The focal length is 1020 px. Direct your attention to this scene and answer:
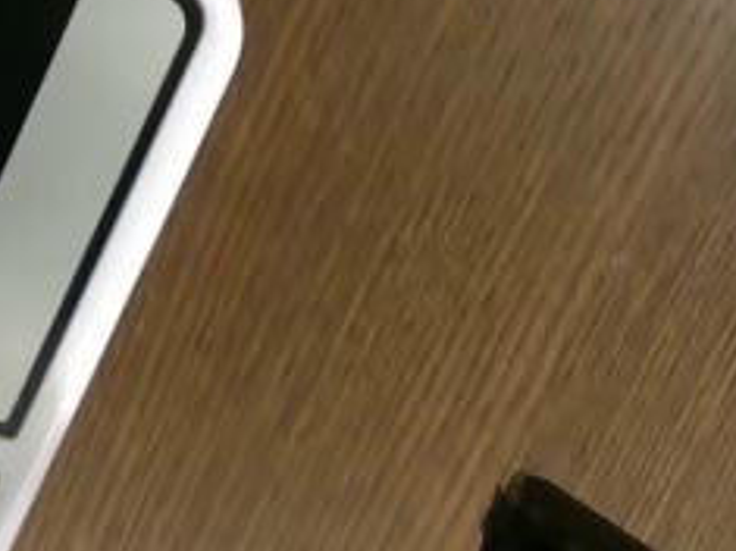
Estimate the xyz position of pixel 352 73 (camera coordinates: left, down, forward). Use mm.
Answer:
(3, -30, 154)

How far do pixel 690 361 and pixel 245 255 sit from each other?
74 mm

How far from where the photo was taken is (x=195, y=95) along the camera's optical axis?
5.33 inches

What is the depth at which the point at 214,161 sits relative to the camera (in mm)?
153

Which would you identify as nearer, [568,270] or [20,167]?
[20,167]

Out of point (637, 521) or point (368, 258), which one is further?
point (637, 521)

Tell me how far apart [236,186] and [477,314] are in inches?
1.72

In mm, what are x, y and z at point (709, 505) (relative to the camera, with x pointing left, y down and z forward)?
(-54, 37, 188)

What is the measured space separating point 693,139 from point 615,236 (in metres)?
0.02

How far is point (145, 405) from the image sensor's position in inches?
6.36

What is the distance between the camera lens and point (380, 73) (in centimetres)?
15.5

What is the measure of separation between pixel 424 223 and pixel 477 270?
1.2 centimetres

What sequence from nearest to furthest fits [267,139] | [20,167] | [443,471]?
[20,167], [267,139], [443,471]

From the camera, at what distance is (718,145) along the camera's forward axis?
17.0cm

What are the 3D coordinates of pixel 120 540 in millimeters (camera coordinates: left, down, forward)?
(41, 43, 167)

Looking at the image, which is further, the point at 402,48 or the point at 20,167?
the point at 402,48

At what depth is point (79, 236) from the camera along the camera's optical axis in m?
0.14

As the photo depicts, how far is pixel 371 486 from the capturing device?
0.17 m

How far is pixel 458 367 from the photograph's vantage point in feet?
0.56

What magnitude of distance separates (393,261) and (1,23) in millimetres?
71

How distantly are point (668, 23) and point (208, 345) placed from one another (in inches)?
3.37

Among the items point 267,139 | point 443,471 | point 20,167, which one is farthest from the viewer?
point 443,471

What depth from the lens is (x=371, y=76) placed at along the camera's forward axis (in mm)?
155
